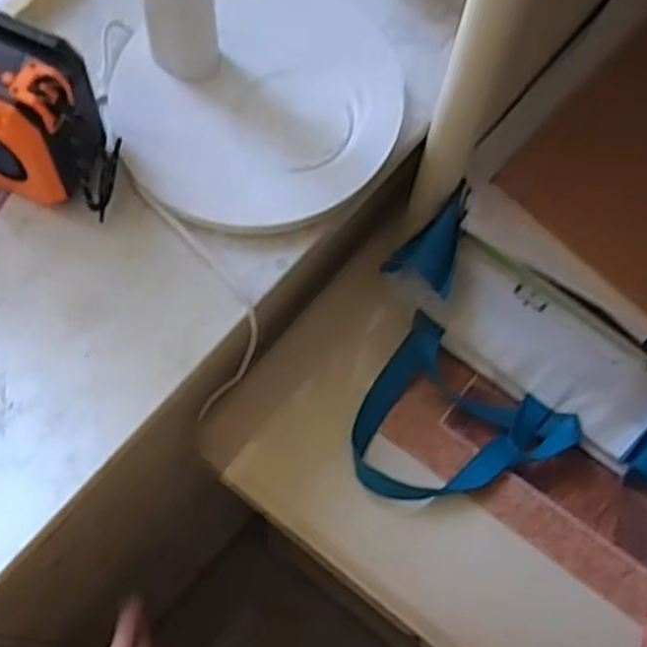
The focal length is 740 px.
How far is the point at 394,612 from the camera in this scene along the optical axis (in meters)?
0.582

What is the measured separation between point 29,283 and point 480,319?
373 millimetres

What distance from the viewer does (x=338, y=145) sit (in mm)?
586

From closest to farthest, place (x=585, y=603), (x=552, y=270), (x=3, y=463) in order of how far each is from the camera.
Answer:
(x=3, y=463) → (x=585, y=603) → (x=552, y=270)

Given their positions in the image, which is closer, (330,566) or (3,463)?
(3,463)

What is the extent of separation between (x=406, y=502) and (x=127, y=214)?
327mm

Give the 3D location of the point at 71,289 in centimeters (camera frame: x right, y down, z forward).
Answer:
(-18.1, -2.2, 52.9)

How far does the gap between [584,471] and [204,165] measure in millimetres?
402

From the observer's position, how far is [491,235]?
66.5cm

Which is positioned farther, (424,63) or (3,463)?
(424,63)

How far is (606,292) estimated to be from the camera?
0.661 metres

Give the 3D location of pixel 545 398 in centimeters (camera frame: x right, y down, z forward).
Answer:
(18.6, 7.0, 65.8)

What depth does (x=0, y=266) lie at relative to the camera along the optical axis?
1.760 ft

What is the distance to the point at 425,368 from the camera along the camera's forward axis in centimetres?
66.8

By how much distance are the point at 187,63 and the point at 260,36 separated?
7.6 cm

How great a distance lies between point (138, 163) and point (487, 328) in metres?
0.319

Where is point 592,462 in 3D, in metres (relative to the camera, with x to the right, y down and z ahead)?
(0.227, 0.124, 0.652)

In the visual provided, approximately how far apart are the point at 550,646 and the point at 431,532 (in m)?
0.133

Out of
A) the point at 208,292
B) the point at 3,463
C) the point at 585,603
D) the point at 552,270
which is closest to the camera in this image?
the point at 3,463

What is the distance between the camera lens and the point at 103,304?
0.526 metres

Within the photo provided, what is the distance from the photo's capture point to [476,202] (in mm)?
666

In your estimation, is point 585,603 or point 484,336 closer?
point 585,603

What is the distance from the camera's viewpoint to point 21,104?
1.573 ft
